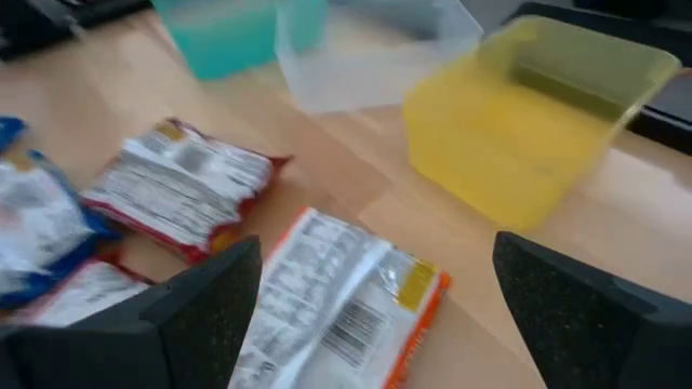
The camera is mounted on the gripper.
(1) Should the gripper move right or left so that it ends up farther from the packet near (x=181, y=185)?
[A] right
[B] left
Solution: [A]
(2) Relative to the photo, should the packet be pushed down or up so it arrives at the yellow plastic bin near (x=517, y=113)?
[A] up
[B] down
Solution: [A]
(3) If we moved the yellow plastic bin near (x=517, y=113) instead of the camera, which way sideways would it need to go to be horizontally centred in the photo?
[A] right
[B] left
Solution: [B]
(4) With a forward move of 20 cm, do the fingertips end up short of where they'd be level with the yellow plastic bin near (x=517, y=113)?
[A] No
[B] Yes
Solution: [B]
